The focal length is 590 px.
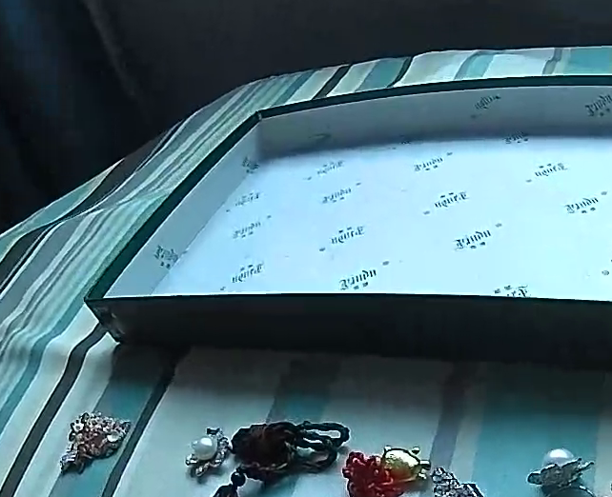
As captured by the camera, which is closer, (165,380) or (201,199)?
(165,380)

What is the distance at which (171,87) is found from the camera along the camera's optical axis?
1.059 meters

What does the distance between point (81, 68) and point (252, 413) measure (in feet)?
2.857

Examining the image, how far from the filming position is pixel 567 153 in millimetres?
319

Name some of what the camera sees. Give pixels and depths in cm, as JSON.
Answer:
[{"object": "empty green-walled paper-lined box", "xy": [431, 336], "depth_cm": 21.8}]

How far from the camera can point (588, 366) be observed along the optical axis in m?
0.192

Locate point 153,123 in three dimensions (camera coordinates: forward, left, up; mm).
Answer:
(1087, 303, 246)

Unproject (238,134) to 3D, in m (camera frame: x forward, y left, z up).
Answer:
(0.438, 0.054, 0.086)

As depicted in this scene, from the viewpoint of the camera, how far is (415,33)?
81.4cm

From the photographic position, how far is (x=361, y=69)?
62.7cm

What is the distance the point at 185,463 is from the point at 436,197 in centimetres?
19.4

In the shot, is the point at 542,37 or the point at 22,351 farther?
the point at 542,37

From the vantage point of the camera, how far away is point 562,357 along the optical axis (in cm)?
19.6

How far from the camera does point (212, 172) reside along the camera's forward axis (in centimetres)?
41.4

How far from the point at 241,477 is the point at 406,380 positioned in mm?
76

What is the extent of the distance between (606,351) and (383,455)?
8.8cm

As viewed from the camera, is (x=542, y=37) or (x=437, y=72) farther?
(x=542, y=37)

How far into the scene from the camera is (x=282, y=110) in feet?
1.457
